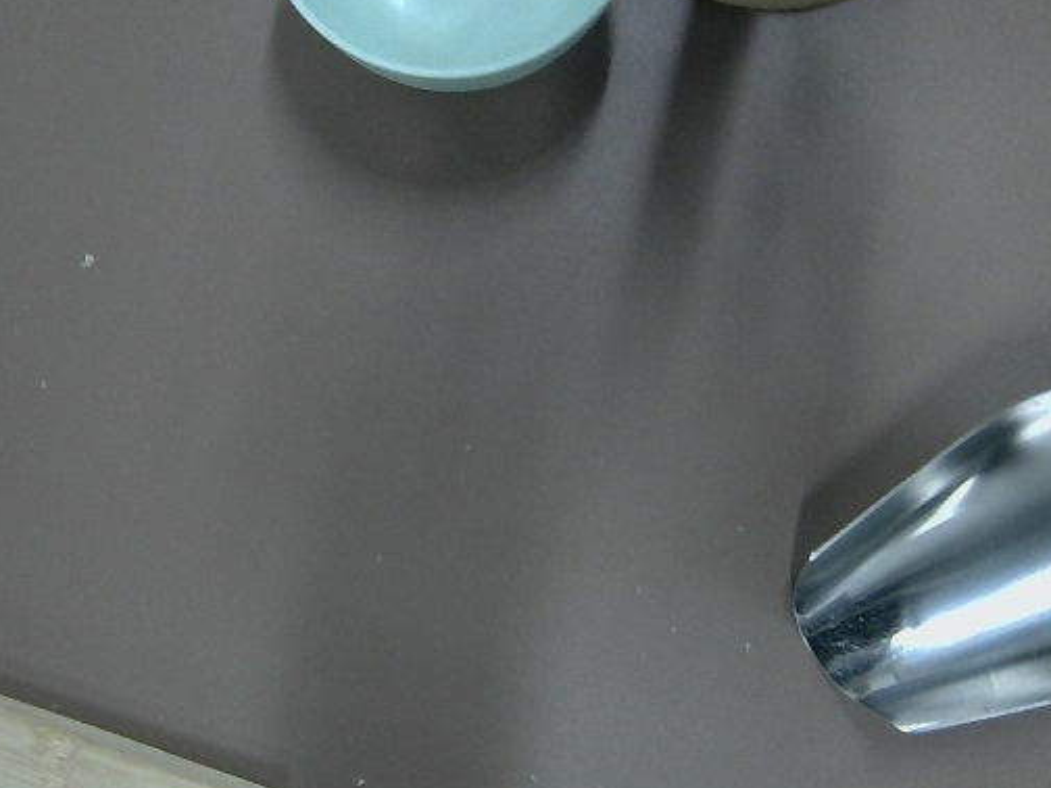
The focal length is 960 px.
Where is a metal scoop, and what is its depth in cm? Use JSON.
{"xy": [974, 599], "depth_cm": 33.1}
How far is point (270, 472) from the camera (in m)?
0.377
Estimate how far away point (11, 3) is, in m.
0.402
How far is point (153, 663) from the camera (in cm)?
37.5
